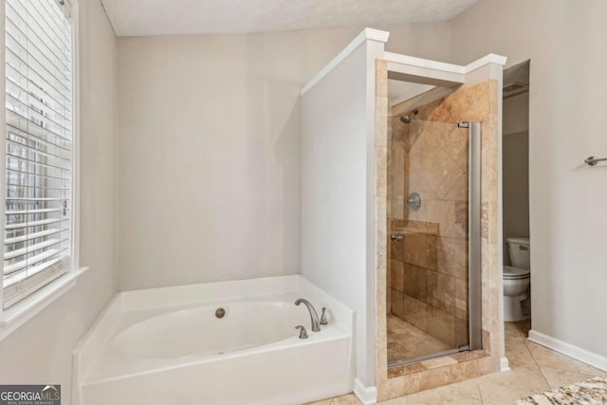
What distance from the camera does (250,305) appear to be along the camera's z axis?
2602 mm

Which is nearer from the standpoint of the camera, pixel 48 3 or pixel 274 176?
pixel 48 3

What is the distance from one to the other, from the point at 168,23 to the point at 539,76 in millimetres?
2824

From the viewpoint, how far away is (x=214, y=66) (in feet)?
8.94

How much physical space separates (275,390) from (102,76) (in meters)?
2.13

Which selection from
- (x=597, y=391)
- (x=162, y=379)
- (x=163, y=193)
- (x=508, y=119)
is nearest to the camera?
(x=597, y=391)

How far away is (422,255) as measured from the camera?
7.88 ft

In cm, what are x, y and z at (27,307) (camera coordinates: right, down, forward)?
(-89, 34, 108)

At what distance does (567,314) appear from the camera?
2.43 meters

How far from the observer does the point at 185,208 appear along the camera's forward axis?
2660 millimetres

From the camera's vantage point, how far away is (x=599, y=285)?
2246 mm

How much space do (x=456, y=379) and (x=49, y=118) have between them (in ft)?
8.46

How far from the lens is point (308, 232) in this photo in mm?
2801

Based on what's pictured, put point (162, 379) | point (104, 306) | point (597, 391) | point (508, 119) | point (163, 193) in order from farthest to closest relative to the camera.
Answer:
point (508, 119) > point (163, 193) > point (104, 306) > point (162, 379) > point (597, 391)

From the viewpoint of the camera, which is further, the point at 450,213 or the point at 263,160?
the point at 263,160

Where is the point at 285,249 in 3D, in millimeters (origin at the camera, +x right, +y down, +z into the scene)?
(-153, 415, 2943)

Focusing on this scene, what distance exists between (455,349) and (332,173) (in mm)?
1471

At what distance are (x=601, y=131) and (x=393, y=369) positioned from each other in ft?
6.79

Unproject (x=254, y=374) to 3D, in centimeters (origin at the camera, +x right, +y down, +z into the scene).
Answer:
(-26, 93, 182)

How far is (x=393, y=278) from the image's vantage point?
217 centimetres

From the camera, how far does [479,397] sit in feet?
6.36

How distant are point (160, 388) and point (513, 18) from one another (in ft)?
12.2

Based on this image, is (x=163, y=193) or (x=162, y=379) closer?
(x=162, y=379)
